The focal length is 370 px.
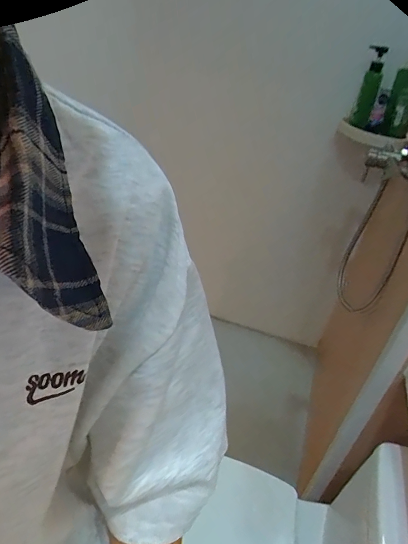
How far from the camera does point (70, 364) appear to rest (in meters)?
0.204

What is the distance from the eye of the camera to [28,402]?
19.4 centimetres

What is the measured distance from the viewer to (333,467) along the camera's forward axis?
1187mm

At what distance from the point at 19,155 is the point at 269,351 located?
5.572ft

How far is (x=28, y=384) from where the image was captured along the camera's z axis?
7.59 inches

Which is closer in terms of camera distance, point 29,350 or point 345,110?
point 29,350

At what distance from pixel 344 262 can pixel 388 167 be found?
15.01 inches

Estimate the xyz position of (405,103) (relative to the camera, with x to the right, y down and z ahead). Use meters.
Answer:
(0.575, -0.483, 1.051)

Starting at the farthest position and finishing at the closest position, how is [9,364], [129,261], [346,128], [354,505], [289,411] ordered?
[289,411]
[346,128]
[354,505]
[129,261]
[9,364]

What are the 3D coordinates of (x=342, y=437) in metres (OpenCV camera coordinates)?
(0.462, 0.549, 1.223)

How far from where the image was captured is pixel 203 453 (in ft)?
1.009

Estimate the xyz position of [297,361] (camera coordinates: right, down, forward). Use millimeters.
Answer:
(427, 409, 1678)

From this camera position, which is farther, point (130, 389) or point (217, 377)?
point (217, 377)

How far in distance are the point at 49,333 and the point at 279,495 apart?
83.7 centimetres

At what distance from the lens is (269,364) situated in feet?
5.481

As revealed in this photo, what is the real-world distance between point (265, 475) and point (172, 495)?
64.9cm

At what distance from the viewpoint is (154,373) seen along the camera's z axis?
24.7 cm

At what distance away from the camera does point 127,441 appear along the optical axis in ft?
0.851

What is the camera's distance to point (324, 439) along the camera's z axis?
138.2 cm

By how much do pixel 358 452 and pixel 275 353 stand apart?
2.405 ft

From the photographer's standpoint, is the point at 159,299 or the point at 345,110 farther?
the point at 345,110

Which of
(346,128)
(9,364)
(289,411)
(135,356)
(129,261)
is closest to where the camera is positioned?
(9,364)

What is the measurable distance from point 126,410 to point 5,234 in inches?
7.56
